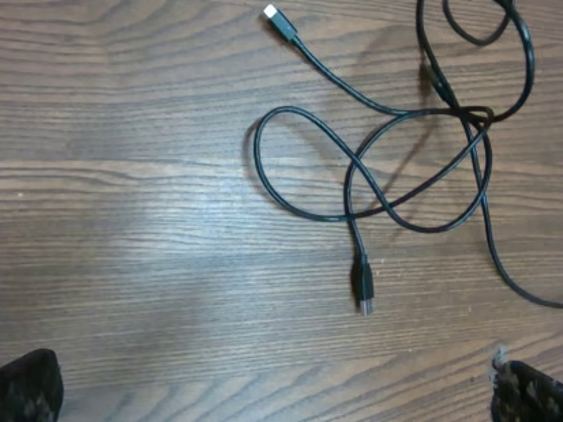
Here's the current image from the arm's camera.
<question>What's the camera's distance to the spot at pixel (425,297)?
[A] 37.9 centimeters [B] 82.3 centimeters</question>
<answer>[A] 37.9 centimeters</answer>
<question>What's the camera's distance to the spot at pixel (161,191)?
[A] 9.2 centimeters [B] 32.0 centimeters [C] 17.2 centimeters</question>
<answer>[B] 32.0 centimeters</answer>
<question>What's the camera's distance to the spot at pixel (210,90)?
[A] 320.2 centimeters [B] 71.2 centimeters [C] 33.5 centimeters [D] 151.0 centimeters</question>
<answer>[C] 33.5 centimeters</answer>
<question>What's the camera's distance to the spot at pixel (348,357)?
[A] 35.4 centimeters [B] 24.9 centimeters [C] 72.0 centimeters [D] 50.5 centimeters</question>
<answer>[A] 35.4 centimeters</answer>
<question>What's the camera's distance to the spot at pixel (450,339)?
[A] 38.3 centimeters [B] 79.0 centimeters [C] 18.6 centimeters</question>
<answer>[A] 38.3 centimeters</answer>
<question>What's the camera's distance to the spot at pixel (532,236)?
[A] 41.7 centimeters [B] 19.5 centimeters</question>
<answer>[A] 41.7 centimeters</answer>
